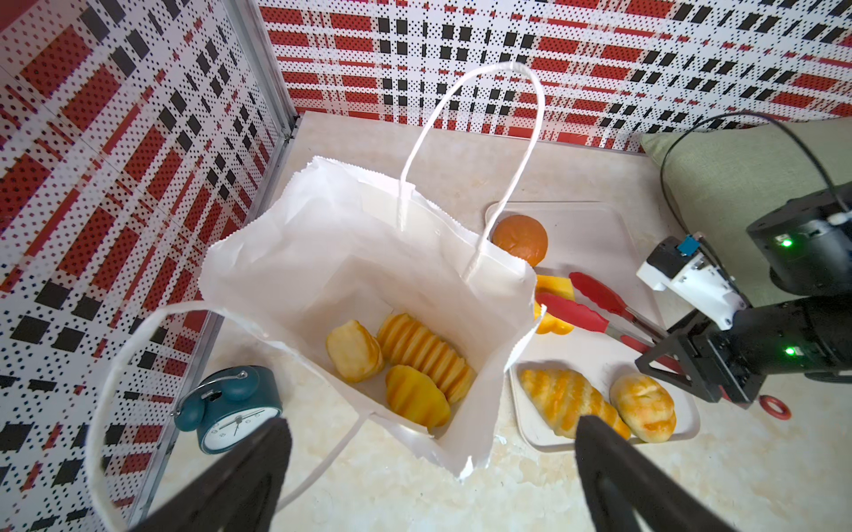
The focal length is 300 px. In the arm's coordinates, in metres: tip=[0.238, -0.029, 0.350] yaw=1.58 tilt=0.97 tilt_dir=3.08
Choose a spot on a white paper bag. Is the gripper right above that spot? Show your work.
White paper bag: at (353, 250)
Going straight down, the gripper lands at: (416, 433)
Error right in the image ≈ -0.072 m
Error up in the image ≈ 0.181 m
Image right, in the arm's axes = (cos(yaw), sin(yaw)) = (cos(1.58), sin(1.58)) = (-0.009, 1.000)
Image up, in the arm's axes = (-sin(yaw), cos(yaw)) = (-1.000, -0.009)
Move = error right × image right + error up × image up = -0.072 × (-0.009, 1.000) + 0.181 × (-1.000, -0.009) = (-0.180, -0.074) m
Target = tip + move = (0.238, -0.029) + (-0.180, -0.074) = (0.058, -0.103) m
Length of the move = √((-0.180)² + (-0.074)²) = 0.195 m
Lined up (within 0.02 m)? 0.195 ≥ 0.02, so no
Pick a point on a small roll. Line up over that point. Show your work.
Small roll: at (643, 403)
Going straight down, the gripper lands at: (416, 433)
Error right in the image ≈ 0.305 m
Error up in the image ≈ 0.031 m
Image right, in the arm's axes = (cos(yaw), sin(yaw)) = (cos(1.58), sin(1.58)) = (-0.009, 1.000)
Image up, in the arm's axes = (-sin(yaw), cos(yaw)) = (-1.000, -0.009)
Move = error right × image right + error up × image up = 0.305 × (-0.009, 1.000) + 0.031 × (-1.000, -0.009) = (-0.034, 0.305) m
Target = tip + move = (0.238, -0.029) + (-0.034, 0.305) = (0.204, 0.276) m
Length of the move = √((-0.034)² + 0.305²) = 0.307 m
Already lined up (within 0.02 m)? 0.307 ≥ 0.02, so no
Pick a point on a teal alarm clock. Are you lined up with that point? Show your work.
Teal alarm clock: at (235, 400)
Going straight down, the gripper lands at: (416, 433)
Error right in the image ≈ -0.191 m
Error up in the image ≈ 0.033 m
Image right, in the arm's axes = (cos(yaw), sin(yaw)) = (cos(1.58), sin(1.58)) = (-0.009, 1.000)
Image up, in the arm's axes = (-sin(yaw), cos(yaw)) = (-1.000, -0.009)
Move = error right × image right + error up × image up = -0.191 × (-0.009, 1.000) + 0.033 × (-1.000, -0.009) = (-0.031, -0.191) m
Target = tip + move = (0.238, -0.029) + (-0.031, -0.191) = (0.207, -0.220) m
Length of the move = √((-0.031)² + (-0.191)²) = 0.193 m
Lined up (within 0.02 m)? 0.193 ≥ 0.02, so no
